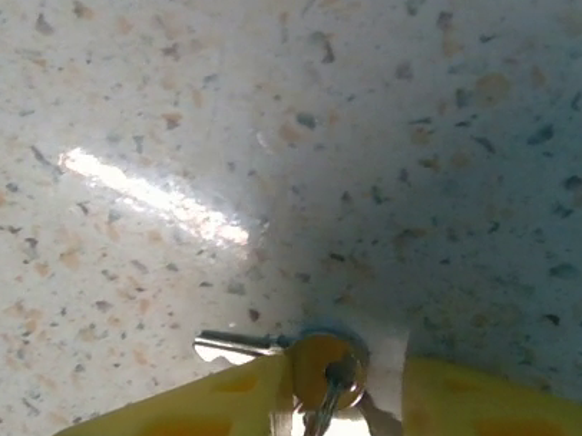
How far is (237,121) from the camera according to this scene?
0.271 feet

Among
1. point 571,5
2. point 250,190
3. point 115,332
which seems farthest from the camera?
point 115,332

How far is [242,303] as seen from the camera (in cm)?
9.6

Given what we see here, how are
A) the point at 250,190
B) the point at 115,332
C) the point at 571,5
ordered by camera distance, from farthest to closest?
1. the point at 115,332
2. the point at 250,190
3. the point at 571,5

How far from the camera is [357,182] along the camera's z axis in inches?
3.20

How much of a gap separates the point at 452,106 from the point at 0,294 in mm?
90

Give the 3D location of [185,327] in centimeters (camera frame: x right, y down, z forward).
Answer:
(-1.8, 1.9, 10.2)

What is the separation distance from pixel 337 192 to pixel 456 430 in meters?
0.035

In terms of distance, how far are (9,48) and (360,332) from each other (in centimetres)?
7.1

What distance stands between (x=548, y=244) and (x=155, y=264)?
0.206 ft

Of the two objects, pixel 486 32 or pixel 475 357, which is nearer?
pixel 486 32

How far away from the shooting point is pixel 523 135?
7.2 cm

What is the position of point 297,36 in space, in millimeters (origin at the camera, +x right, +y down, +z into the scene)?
(1, -25, 75)

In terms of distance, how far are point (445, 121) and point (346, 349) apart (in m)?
0.041

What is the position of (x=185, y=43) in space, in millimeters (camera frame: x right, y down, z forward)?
(-15, -25, 80)

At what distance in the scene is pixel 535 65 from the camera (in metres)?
0.068

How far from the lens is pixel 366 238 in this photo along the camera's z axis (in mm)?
85

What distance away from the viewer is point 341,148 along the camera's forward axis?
8.0cm

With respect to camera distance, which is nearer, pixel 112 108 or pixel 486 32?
pixel 486 32

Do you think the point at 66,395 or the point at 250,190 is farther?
the point at 66,395

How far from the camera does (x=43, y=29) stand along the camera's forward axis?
8.5 centimetres

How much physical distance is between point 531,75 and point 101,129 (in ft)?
0.211

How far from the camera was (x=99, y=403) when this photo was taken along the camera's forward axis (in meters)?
0.116
